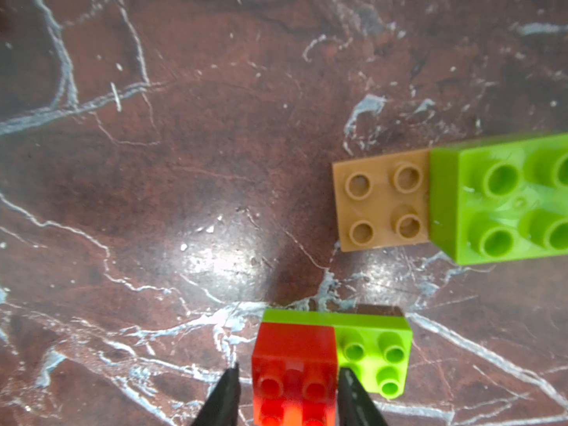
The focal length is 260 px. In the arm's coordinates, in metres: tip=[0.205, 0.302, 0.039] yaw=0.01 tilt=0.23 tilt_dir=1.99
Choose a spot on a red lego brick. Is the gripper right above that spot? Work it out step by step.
Red lego brick: at (293, 349)
Where the gripper would land: (288, 379)
Offset right in the picture ≈ 0.001 m
Offset up in the picture ≈ 0.008 m
Picture right, in the arm's axes = (cos(yaw), sin(yaw)) = (cos(0.01), sin(0.01)) = (1.000, 0.010)
Picture up, in the arm's axes = (-sin(yaw), cos(yaw)) = (-0.010, 1.000)
Move = offset right × picture right + offset up × picture up = 0.001 × (1.000, 0.010) + 0.008 × (-0.010, 1.000) = (0.001, 0.008) m
Goal = tip + move = (0.205, 0.302) + (0.001, 0.008) = (0.206, 0.310) m
Distance to move = √(0.001² + 0.008²) = 0.008 m
Lined up (within 0.02 m)? 0.008 < 0.02, so yes
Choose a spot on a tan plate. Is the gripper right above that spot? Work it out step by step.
Tan plate: at (380, 204)
Where the gripper would land: (288, 379)
Offset right in the picture ≈ 0.031 m
Offset up in the picture ≈ 0.059 m
Picture right, in the arm's axes = (cos(yaw), sin(yaw)) = (cos(0.01), sin(0.01)) = (1.000, 0.010)
Picture up, in the arm's axes = (-sin(yaw), cos(yaw)) = (-0.010, 1.000)
Move = offset right × picture right + offset up × picture up = 0.031 × (1.000, 0.010) + 0.059 × (-0.010, 1.000) = (0.030, 0.059) m
Goal = tip + move = (0.205, 0.302) + (0.030, 0.059) = (0.235, 0.361) m
Distance to move = √(0.030² + 0.059²) = 0.066 m
Lined up (within 0.02 m)? 0.066 ≥ 0.02, so no
